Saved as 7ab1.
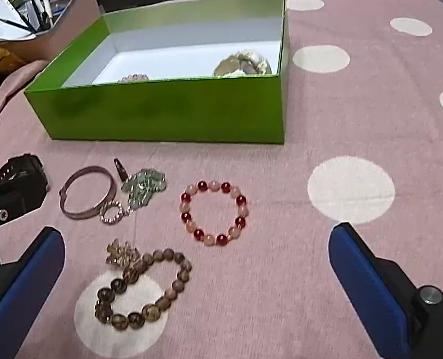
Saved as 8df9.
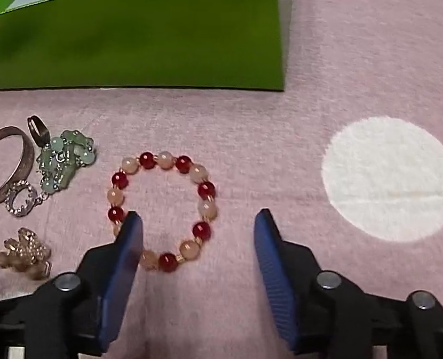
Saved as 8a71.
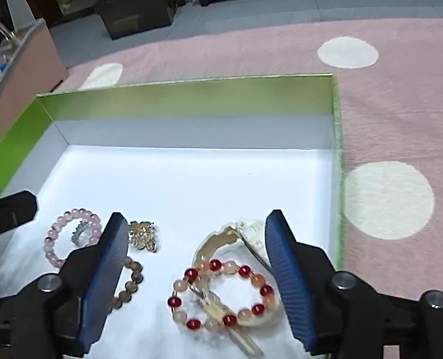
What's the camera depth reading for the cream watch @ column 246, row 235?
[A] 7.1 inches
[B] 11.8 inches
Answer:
[A]
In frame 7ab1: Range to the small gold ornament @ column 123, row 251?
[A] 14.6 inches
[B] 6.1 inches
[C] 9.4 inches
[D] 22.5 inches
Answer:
[C]
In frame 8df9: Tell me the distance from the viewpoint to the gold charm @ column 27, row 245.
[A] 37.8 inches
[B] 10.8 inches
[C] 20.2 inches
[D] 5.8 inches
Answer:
[D]
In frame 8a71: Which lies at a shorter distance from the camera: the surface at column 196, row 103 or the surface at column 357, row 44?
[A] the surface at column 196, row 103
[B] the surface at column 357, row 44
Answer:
[A]
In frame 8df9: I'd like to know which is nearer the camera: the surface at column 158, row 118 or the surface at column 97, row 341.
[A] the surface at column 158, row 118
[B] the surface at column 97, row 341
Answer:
[B]
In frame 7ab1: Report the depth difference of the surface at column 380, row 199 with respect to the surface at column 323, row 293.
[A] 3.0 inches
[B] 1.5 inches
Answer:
[B]
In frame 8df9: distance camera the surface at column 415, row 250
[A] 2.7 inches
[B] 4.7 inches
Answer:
[B]
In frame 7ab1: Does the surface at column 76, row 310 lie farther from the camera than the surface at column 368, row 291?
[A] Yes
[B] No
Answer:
[A]
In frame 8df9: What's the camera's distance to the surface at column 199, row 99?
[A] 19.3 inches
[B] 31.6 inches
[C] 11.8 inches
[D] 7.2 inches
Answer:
[D]
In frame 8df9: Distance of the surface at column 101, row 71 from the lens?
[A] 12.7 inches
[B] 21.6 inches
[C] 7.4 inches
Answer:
[C]
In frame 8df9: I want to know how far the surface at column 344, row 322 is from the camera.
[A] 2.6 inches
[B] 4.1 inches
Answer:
[A]
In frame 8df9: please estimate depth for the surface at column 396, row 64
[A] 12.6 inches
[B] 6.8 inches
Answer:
[B]
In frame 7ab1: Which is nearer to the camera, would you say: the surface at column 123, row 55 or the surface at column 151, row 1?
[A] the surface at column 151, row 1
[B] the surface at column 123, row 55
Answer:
[B]
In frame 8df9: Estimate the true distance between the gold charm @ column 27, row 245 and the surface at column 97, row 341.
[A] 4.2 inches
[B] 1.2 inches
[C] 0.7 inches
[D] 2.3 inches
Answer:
[A]
